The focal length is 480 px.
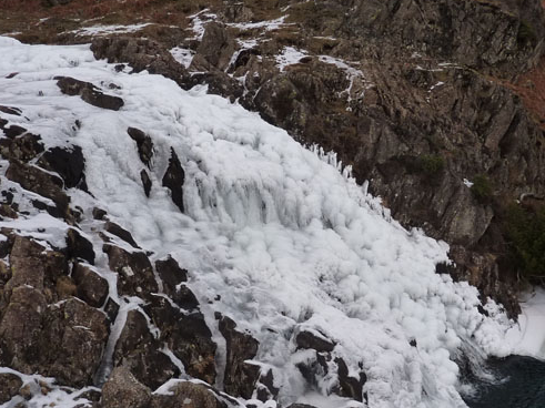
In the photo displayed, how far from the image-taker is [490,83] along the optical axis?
83.6ft

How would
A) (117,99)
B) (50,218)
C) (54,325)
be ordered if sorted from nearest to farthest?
1. (54,325)
2. (50,218)
3. (117,99)

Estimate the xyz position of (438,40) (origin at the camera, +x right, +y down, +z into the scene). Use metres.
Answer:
(9.86, -9.56, 28.57)

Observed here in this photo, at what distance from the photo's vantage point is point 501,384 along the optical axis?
15415 mm

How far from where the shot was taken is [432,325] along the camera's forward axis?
15559mm

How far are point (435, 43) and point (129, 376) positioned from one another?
26.4 metres

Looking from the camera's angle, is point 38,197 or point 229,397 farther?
point 38,197

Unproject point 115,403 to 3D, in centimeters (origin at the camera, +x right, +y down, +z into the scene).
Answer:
(-263, 337, 803)

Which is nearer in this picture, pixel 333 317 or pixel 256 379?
pixel 256 379

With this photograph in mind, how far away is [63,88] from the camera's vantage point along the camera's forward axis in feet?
53.2

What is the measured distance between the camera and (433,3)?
29.0 metres

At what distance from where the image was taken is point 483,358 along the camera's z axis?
16.7 meters

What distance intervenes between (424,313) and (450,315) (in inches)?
75.1

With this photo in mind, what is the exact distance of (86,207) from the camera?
1211 cm

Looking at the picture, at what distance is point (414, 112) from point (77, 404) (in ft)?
62.0

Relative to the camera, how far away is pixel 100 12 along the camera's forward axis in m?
27.7

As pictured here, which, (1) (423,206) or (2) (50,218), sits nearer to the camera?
(2) (50,218)

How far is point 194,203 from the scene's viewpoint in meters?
14.3

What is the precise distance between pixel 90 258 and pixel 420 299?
11086 millimetres

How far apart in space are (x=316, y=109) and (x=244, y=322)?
1137cm

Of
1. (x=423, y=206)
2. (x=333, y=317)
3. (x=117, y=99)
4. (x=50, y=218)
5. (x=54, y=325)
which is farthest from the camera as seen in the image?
(x=423, y=206)

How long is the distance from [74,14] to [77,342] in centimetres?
2359

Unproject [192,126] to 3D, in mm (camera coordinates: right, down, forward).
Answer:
(-2557, -2462, 16289)
